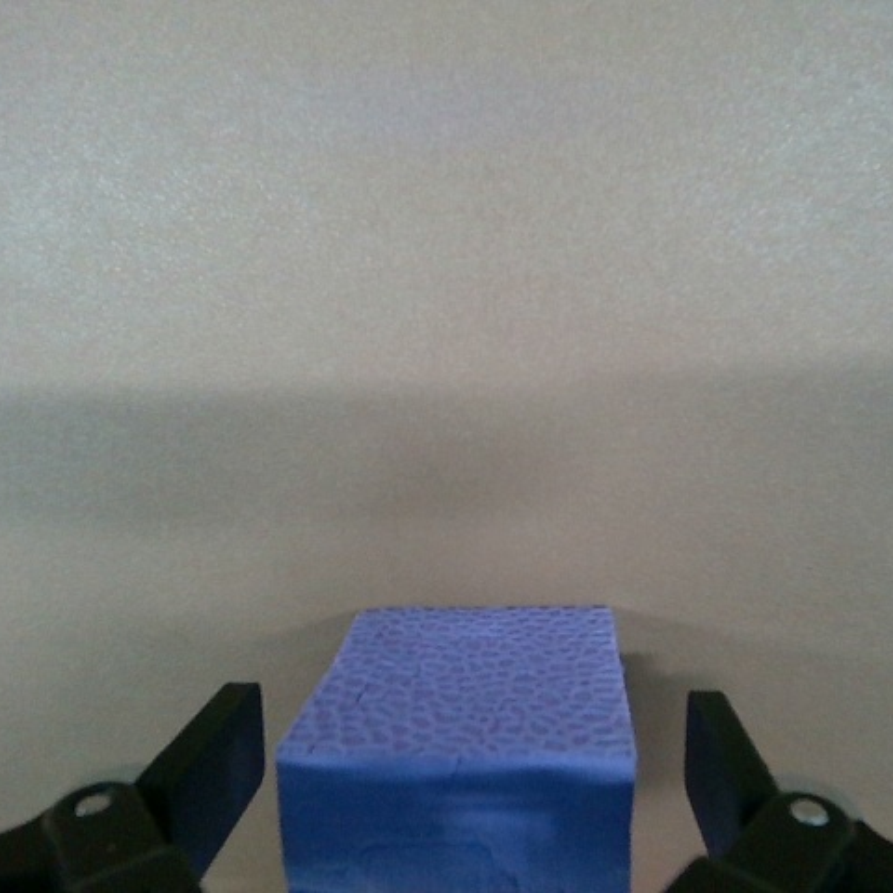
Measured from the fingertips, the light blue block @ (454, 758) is 5.5 cm away.
